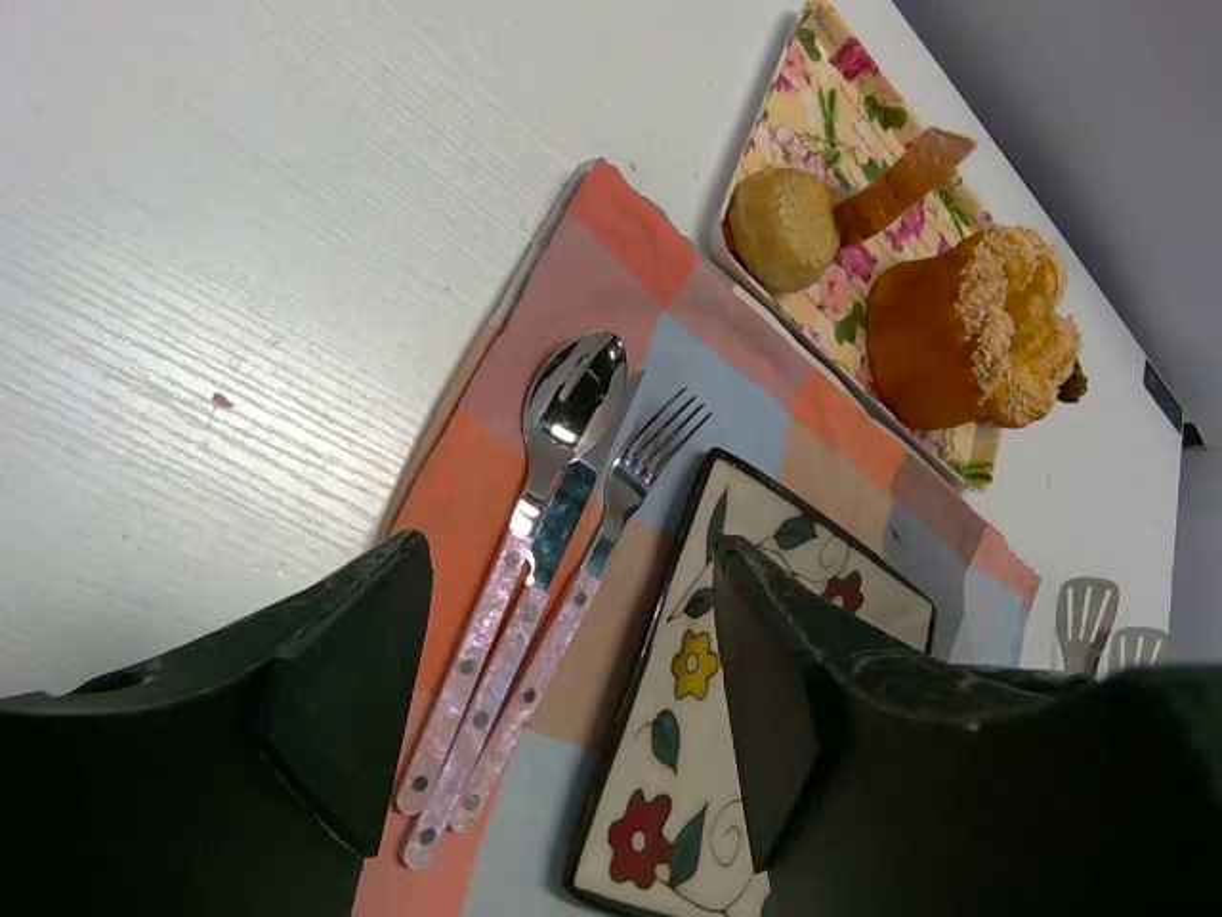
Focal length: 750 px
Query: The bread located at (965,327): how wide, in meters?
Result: Roughly 0.119 m.
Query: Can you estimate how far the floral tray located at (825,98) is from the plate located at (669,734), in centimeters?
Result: Straight line: 40.2 cm.
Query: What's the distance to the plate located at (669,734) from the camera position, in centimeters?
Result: 34.8 cm or so.
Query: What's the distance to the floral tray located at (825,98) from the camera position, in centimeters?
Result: It's roughly 48.0 cm from the lens.
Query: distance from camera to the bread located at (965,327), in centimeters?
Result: I'd say 42.3 cm.
